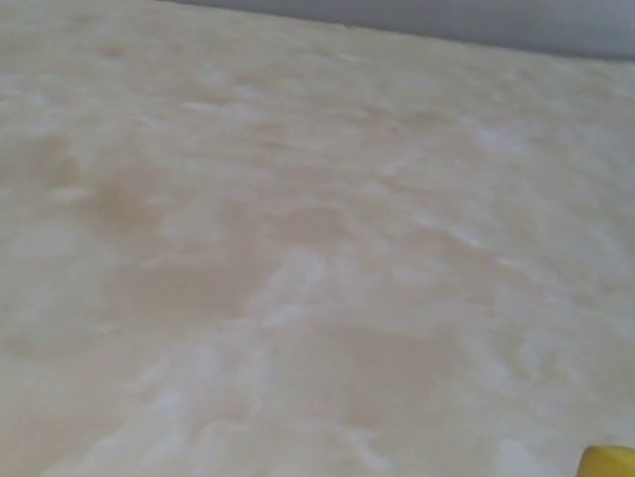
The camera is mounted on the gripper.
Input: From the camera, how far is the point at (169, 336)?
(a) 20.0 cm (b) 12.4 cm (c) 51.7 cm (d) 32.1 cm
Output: (a) 20.0 cm
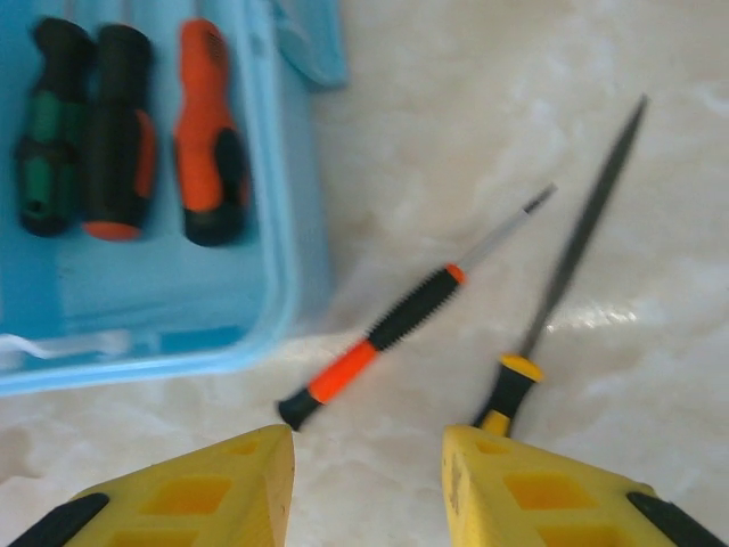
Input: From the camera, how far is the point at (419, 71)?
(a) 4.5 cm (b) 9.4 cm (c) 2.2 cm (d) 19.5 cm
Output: (d) 19.5 cm
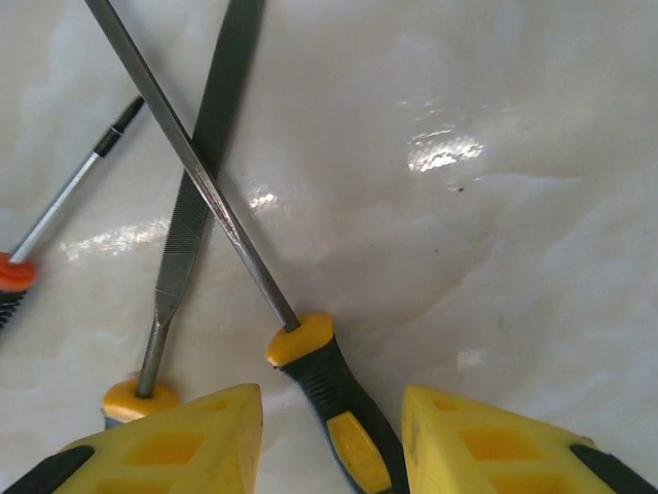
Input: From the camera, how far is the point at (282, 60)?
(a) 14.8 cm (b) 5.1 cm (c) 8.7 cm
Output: (c) 8.7 cm
